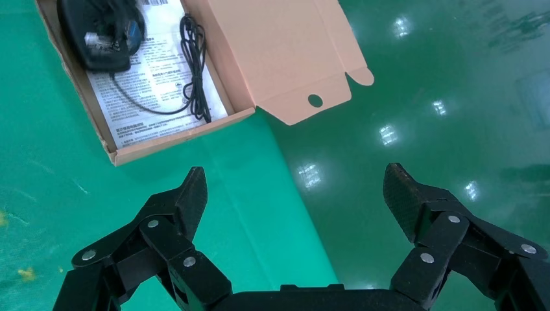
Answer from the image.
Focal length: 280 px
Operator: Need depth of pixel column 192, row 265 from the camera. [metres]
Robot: Approx. 0.080 m
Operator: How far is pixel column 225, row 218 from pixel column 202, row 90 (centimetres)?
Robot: Approx. 17.5 cm
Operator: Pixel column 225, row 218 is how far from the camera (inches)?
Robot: Approx. 14.6 in
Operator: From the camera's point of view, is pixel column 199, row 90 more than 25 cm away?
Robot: Yes
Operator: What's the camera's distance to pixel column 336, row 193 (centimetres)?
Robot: Approx. 47.7 cm
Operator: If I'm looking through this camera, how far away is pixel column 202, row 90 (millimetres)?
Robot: Approx. 384 mm
